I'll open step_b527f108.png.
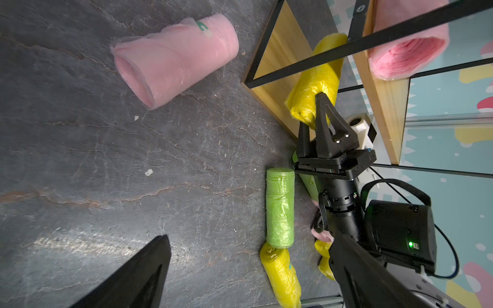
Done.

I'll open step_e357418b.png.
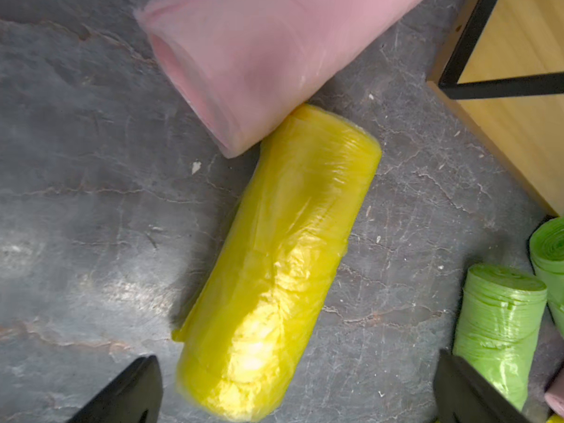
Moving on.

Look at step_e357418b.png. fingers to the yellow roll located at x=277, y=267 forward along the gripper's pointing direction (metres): 0.044
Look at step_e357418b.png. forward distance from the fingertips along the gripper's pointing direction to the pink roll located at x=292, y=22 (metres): 0.064
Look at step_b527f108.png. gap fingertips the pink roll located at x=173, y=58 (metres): 0.172
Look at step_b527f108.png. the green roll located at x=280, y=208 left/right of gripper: right
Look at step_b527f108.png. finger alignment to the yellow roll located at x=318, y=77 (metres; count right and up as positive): (0.093, 0.065)
